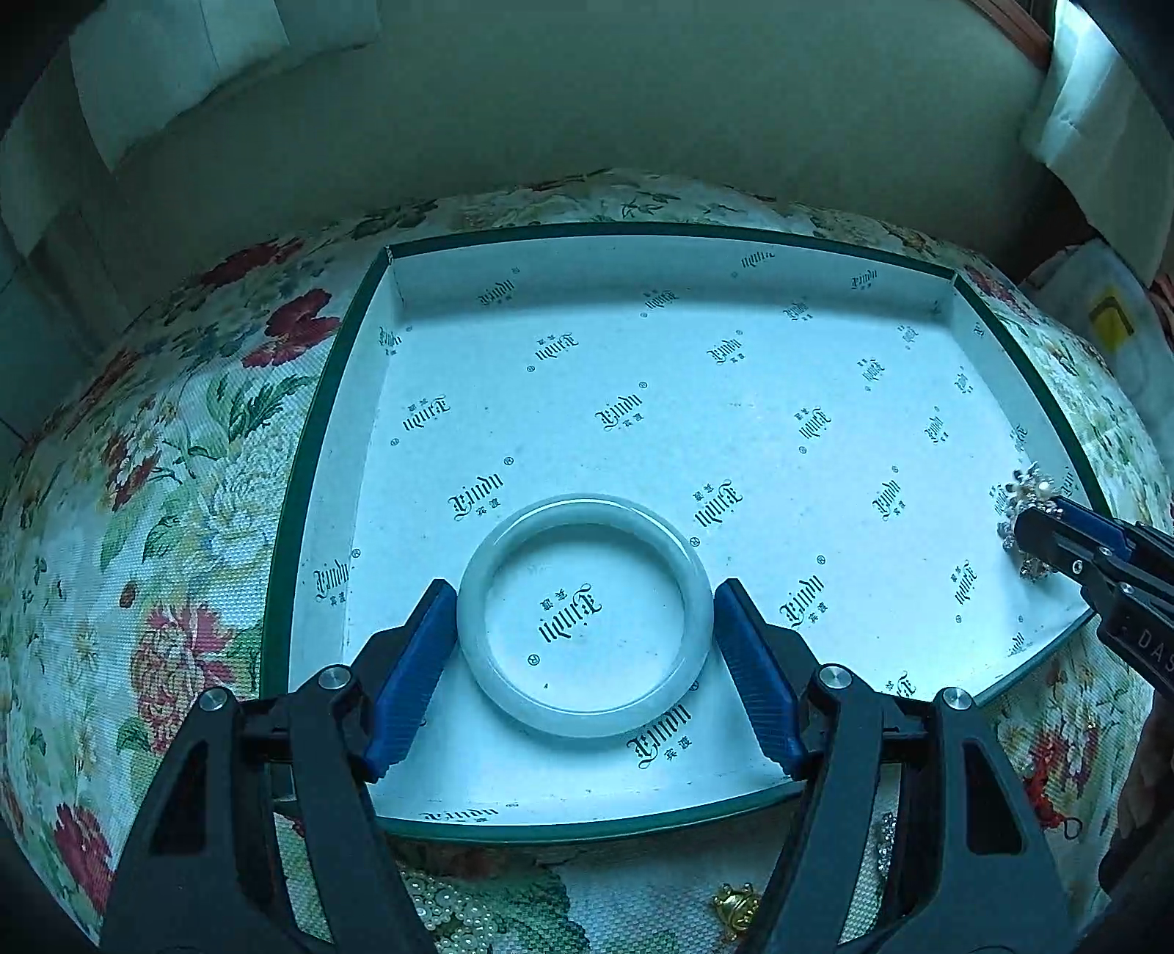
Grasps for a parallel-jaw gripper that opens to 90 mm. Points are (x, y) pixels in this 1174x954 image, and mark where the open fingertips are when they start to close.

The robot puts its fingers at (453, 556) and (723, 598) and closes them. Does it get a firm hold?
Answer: Yes

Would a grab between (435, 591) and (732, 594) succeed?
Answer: Yes

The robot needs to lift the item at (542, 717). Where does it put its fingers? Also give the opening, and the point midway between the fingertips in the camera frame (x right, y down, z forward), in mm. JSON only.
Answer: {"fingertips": [[434, 633], [734, 575]], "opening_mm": 89, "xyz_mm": [1, 38, 122]}

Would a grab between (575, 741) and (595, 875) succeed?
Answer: Yes

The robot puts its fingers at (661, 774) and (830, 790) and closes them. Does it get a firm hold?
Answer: No

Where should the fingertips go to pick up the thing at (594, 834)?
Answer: [[594, 759], [607, 859]]

